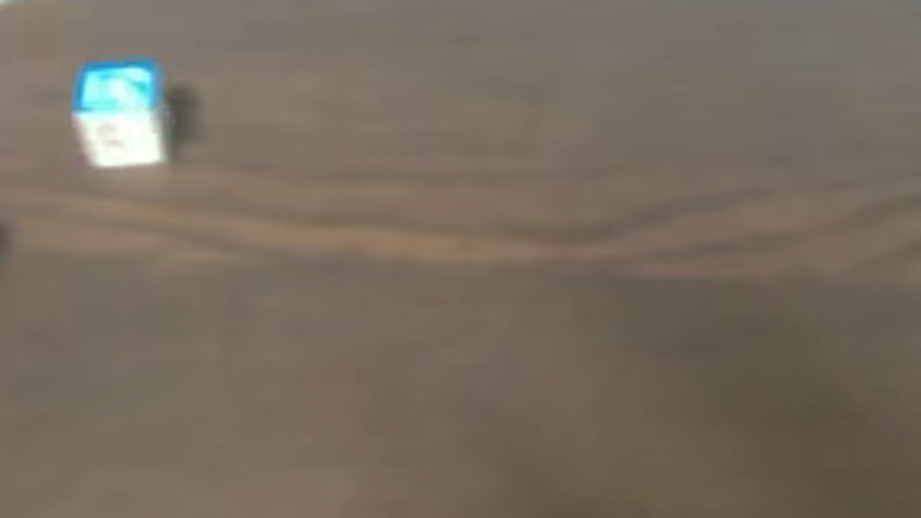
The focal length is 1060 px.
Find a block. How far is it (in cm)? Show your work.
Location: (122, 122)
Edge pixels: (120, 63), (120, 167)
Apparent span = 167 - 63 = 104 px
Real span: about 4.2 cm
Depth = focal length * real span / apparent span = 1060 * 4.2 / 104 = 42.8 cm
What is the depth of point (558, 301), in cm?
40.1
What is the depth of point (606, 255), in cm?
41.4
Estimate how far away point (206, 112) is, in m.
0.465
